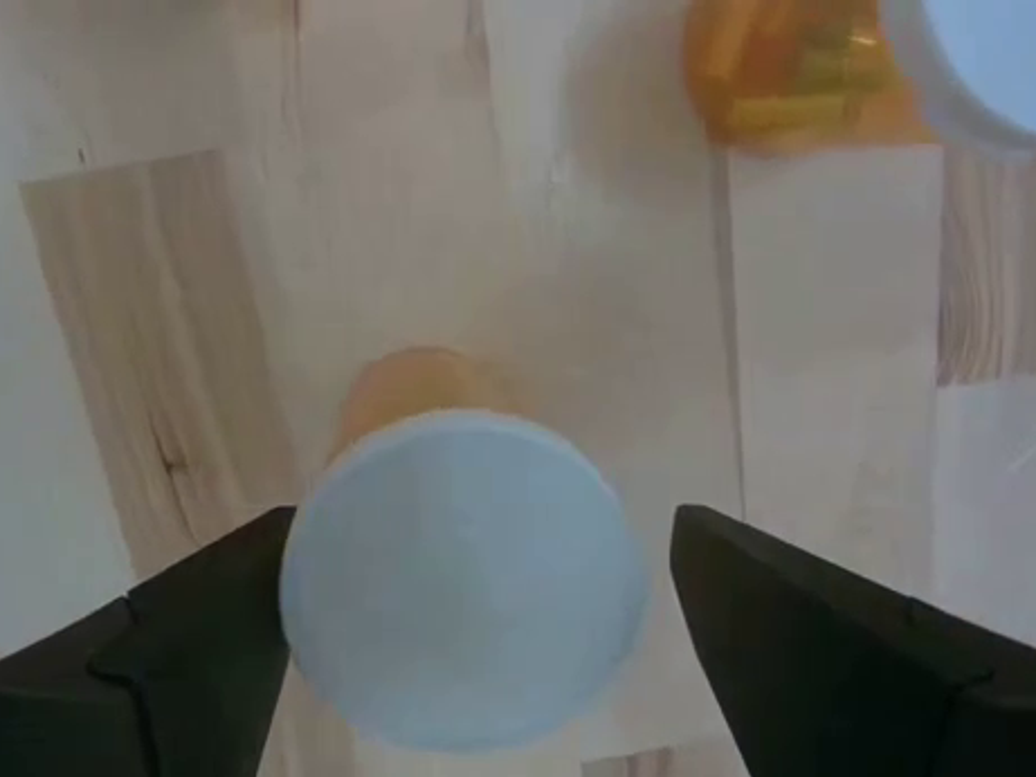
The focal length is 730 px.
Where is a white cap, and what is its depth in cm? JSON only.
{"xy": [461, 578], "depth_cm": 8.6}
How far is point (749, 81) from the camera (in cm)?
13.1
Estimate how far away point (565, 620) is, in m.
0.09
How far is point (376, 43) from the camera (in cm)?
13.2
